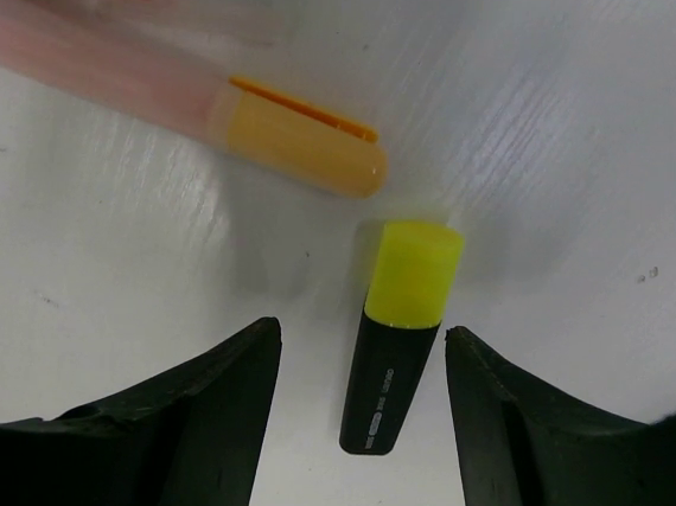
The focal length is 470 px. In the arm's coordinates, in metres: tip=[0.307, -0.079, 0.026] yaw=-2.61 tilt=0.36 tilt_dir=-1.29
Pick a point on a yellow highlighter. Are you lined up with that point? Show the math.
Yellow highlighter: pixel (397, 347)
Going straight down, the gripper lands at: (358, 312)
Offset right in the picture ≈ 0.013 m
Offset up in the picture ≈ -0.010 m
Picture right, in the arm's axes = (cos(yaw), sin(yaw)) = (cos(-2.61), sin(-2.61)) = (-0.862, -0.507)
Picture up, in the arm's axes = (-sin(yaw), cos(yaw)) = (0.507, -0.862)
Move = offset right × picture right + offset up × picture up = 0.013 × (-0.862, -0.507) + (-0.010) × (0.507, -0.862) = (-0.016, 0.002) m
New position = tip + move = (0.307, -0.079) + (-0.016, 0.002) = (0.291, -0.077) m
Length of the move = √((-0.016)² + 0.002²) = 0.016 m
Lined up (within 0.02 m)? 0.016 < 0.02, so yes
